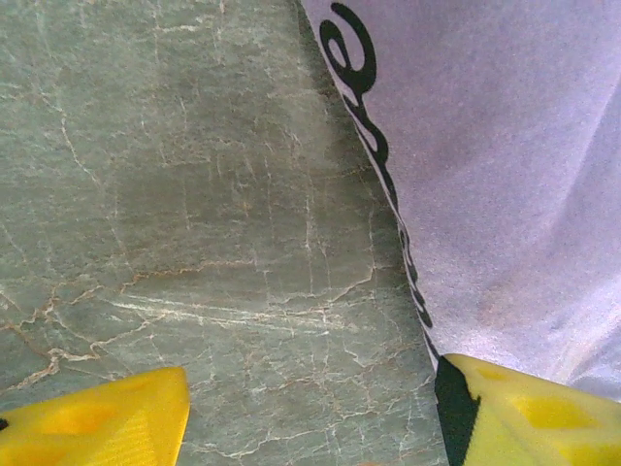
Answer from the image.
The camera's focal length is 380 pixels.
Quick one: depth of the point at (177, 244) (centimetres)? It's 11.5 centimetres away.
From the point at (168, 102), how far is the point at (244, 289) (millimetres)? Straight line: 61 millimetres.
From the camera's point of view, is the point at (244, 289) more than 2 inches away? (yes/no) yes
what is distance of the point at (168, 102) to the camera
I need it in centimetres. Depth: 10.2 centimetres.
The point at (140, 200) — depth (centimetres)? About 10.9 centimetres from the camera.
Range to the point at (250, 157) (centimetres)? 11.1 centimetres from the camera.
